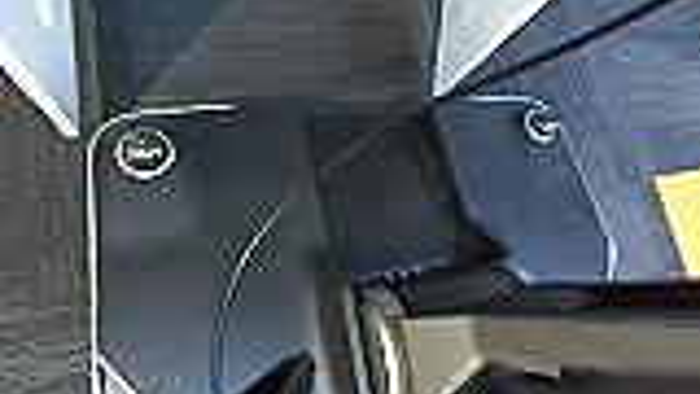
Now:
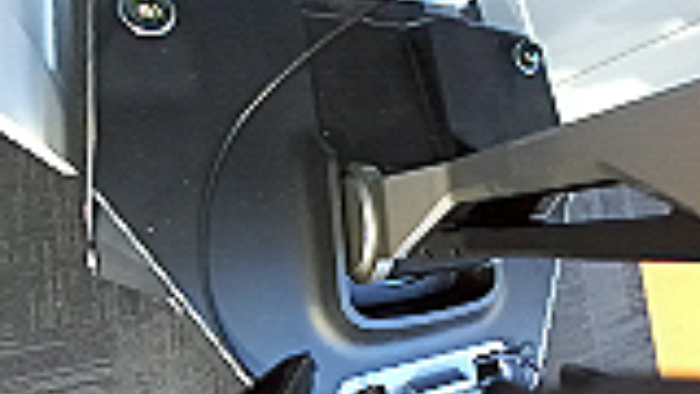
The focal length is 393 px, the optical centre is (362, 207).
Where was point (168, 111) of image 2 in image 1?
[172, 254]
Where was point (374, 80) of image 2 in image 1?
[383, 175]
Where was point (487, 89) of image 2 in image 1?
[503, 167]
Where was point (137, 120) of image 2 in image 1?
[141, 269]
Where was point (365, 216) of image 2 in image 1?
[388, 357]
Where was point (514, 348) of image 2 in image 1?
out of view
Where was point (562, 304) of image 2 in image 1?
hidden
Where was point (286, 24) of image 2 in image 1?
[287, 137]
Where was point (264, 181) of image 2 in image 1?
[277, 314]
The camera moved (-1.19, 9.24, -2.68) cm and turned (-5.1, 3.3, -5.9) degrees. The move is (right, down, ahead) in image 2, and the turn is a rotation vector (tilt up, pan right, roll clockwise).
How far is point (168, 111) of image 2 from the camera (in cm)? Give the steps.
Same point in image 1: (172, 254)
Lens distortion: small
Corrected for the turn = (172, 254) rotated by (5.1, -3.3, 5.9) degrees = (142, 198)
Parallax in y = 198 - 111 = 87 px
Pixels from centre = 198 - 207 = -9 px
Depth = (focal length · move down - pixels from centre · move ahead) / parallax = (393 · 9.24 - (-9) · (-2.68)) / 87 = (3631.32 - 24.12) / 87 = 3607.2 / 87 = 41.5 cm
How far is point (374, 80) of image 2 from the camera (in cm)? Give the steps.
Same point in image 1: (383, 175)
Lens distortion: small
Corrected for the turn = (383, 175) rotated by (5.1, -3.3, 5.9) degrees = (365, 141)
Parallax in y = 141 - 80 = 61 px
Pixels from centre = 141 - 207 = -66 px
Depth = (focal length · move down - pixels from centre · move ahead) / parallax = (393 · 9.24 - (-66) · (-2.68)) / 61 = (3631.32 - 176.88) / 61 = 3454.44 / 61 = 56.6 cm
